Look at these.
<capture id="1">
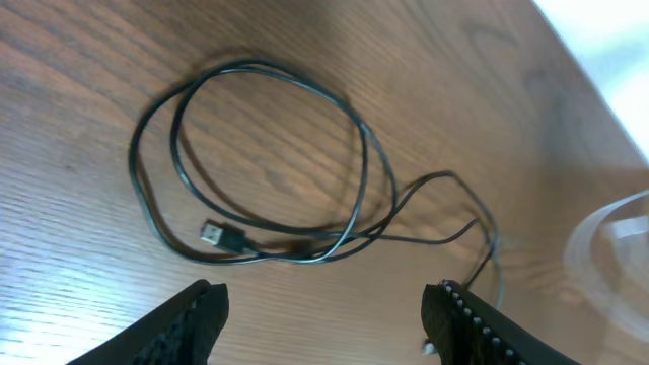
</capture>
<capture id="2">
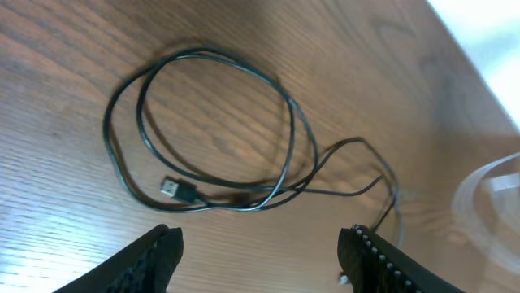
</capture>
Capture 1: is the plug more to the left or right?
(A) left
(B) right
A
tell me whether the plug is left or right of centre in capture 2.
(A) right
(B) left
B
